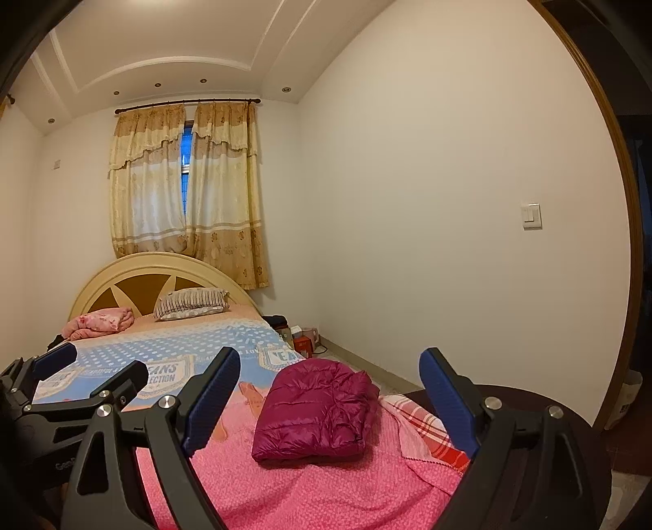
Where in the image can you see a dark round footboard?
(595,460)

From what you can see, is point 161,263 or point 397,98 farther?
point 161,263

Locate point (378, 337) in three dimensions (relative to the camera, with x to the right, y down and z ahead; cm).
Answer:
(34.6, 39.2, 167.6)

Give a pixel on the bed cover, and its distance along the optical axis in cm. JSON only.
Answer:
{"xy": [210, 341], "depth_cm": 110.9}

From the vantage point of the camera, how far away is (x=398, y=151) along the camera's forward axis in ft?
4.070

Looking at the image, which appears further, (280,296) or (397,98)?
(280,296)

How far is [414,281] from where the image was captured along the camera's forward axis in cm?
131.8

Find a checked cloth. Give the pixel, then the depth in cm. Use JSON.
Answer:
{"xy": [424, 428], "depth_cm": 41.5}

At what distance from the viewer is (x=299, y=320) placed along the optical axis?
2.450 metres

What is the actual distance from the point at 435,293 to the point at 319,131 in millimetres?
1696

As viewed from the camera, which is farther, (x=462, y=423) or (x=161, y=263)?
(x=161, y=263)

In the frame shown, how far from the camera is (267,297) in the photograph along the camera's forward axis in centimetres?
228.9

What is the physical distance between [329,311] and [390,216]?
1.114m

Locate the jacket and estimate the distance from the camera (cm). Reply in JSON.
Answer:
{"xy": [318, 412], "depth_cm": 42.3}

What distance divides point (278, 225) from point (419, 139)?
154.6cm

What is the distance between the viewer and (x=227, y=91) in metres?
1.886

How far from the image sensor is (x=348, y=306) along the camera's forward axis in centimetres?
194.8

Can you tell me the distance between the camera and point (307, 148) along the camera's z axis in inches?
85.20

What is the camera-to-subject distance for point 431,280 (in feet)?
3.963

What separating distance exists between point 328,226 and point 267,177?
821 mm

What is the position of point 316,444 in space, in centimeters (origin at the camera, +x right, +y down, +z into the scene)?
(-1.9, 27.5, 35.6)
